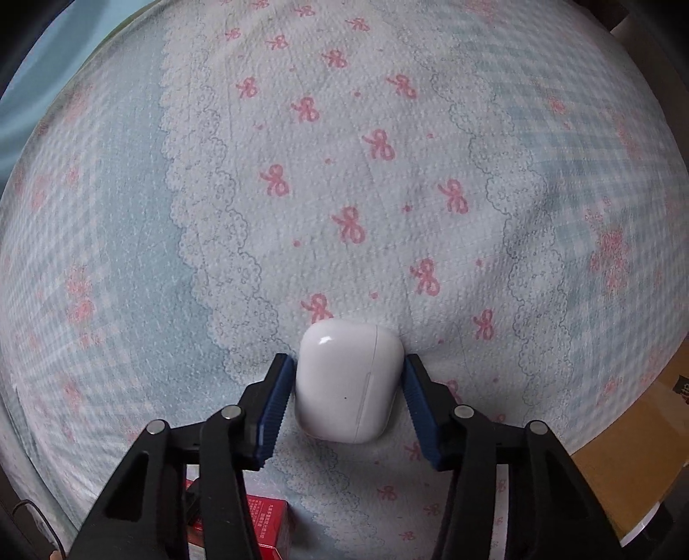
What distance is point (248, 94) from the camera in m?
0.097

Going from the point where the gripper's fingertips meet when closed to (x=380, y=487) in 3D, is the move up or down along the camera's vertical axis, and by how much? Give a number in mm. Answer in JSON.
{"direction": "down", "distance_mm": 77}

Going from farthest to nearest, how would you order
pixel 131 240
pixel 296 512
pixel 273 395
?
pixel 296 512
pixel 131 240
pixel 273 395

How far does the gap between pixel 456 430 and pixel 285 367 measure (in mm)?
68

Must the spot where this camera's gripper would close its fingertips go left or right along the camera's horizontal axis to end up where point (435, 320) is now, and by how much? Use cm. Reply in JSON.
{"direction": "right", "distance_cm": 3.7}

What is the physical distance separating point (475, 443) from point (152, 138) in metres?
0.197

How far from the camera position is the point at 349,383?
0.316 ft

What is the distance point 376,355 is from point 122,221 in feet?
0.495

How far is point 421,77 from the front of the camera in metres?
0.094

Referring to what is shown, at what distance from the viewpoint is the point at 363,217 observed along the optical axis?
10.4 cm

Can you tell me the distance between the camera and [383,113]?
0.097 metres

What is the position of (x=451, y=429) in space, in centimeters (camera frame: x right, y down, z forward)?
(3.2, 4.1, 6.7)

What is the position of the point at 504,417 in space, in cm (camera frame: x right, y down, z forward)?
(8.7, 6.8, 11.3)

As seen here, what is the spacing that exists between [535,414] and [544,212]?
0.113 metres

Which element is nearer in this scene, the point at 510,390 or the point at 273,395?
the point at 273,395

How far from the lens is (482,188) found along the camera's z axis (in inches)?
3.95

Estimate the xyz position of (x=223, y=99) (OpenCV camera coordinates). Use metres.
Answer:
(-0.062, -0.098, 0.098)

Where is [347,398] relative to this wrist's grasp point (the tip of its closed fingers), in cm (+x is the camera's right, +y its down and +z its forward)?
(0.0, 0.4, -3.2)

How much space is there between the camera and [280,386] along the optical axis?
0.092 meters

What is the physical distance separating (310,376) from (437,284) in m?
0.063

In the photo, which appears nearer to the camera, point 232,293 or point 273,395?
point 273,395

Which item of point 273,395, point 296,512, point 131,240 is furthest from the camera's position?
point 296,512

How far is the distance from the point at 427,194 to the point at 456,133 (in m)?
0.036

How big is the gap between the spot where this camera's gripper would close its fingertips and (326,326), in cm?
3.9

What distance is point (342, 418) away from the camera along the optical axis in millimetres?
99

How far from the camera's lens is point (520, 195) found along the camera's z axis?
0.099 metres

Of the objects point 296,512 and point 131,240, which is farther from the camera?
point 296,512
